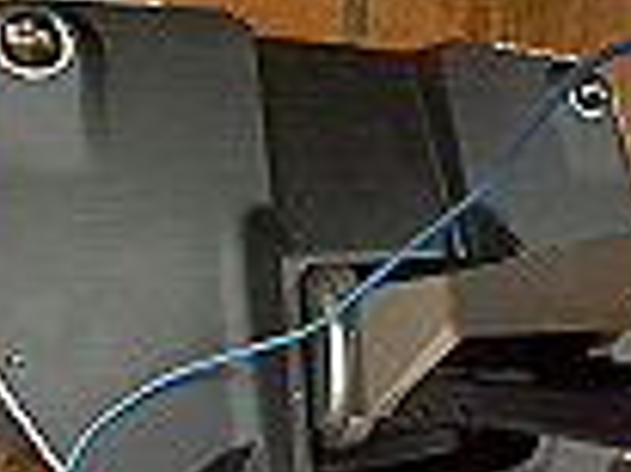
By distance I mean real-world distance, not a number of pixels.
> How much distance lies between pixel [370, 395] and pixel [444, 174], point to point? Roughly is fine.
Estimated: 28cm.
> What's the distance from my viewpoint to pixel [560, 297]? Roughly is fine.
Around 20cm.
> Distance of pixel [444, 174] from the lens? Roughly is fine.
The depth is 54cm.
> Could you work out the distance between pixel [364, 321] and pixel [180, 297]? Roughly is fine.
That's roughly 15cm.
